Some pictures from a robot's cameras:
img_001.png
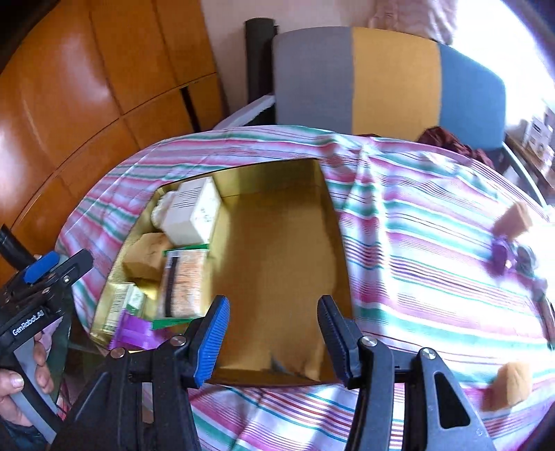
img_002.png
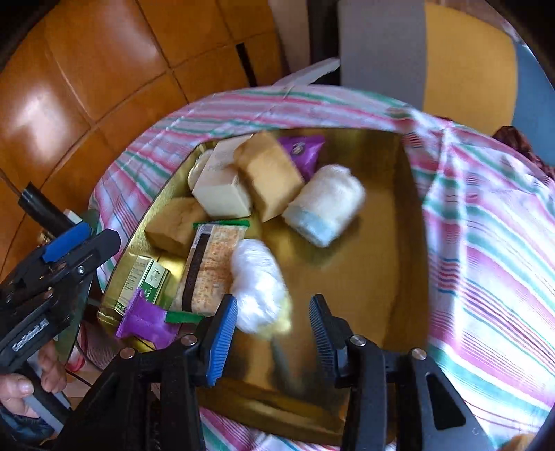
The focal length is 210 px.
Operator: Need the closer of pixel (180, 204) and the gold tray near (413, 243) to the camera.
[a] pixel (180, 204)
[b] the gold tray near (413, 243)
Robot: [b]
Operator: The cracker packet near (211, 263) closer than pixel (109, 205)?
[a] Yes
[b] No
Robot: [a]
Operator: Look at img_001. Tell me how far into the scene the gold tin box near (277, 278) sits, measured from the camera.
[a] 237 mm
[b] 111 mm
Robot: [a]
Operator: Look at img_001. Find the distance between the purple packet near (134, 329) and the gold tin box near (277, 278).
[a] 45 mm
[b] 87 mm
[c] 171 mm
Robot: [c]
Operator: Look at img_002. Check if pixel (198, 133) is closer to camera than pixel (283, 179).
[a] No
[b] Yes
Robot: [a]
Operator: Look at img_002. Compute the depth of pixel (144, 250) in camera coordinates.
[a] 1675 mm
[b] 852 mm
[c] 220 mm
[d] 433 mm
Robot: [c]
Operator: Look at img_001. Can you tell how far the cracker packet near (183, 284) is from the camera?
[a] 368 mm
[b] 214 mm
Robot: [b]
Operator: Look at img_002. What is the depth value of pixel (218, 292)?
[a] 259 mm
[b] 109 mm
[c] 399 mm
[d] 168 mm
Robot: [d]
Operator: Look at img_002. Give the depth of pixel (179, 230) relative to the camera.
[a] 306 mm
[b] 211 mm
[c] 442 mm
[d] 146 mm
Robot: [b]
